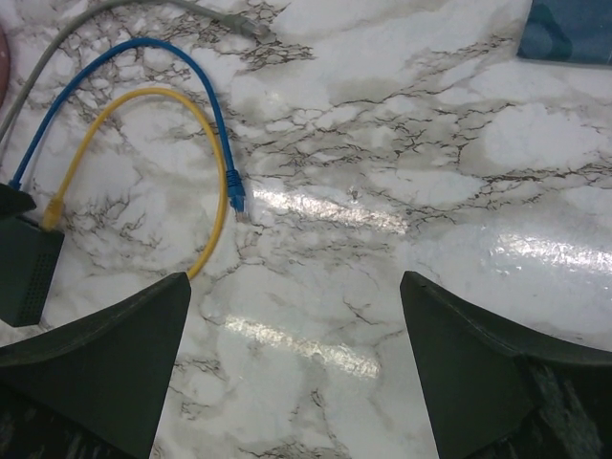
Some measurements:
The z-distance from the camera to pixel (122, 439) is 9.6 cm.
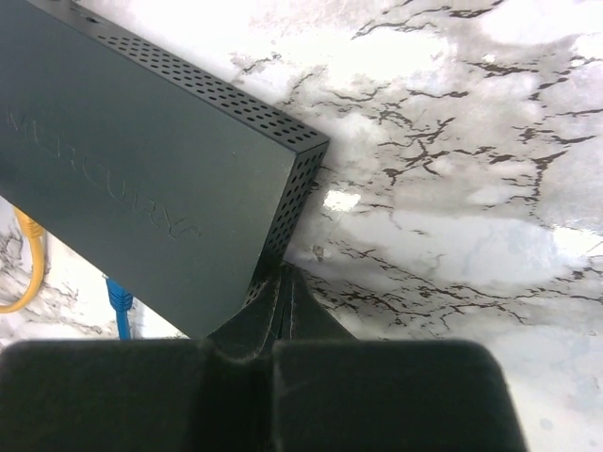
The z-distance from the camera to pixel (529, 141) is 9.9 cm.
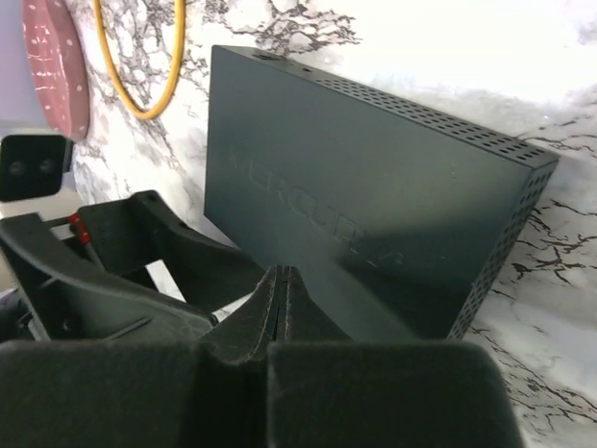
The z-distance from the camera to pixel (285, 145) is 16.3 cm.
